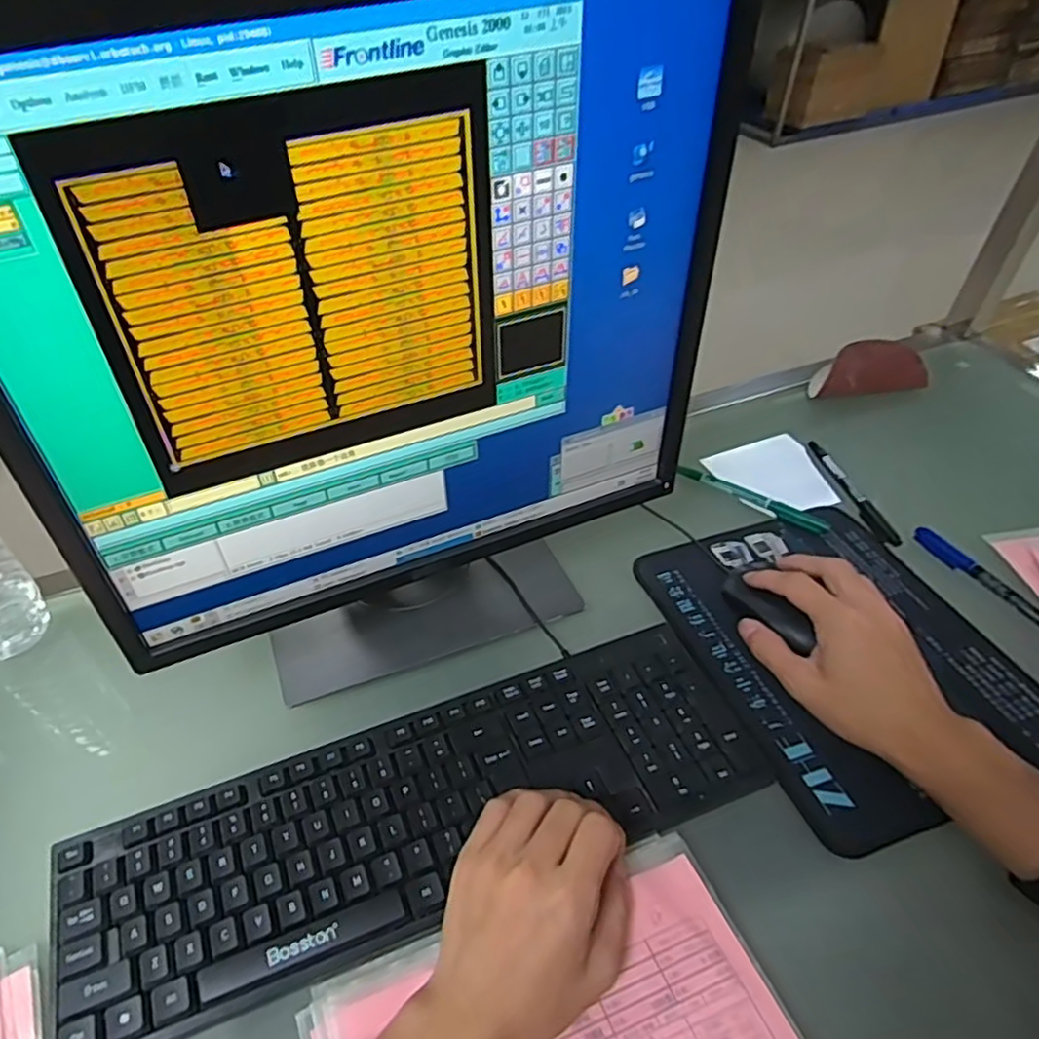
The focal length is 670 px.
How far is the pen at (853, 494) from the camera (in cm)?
59.7
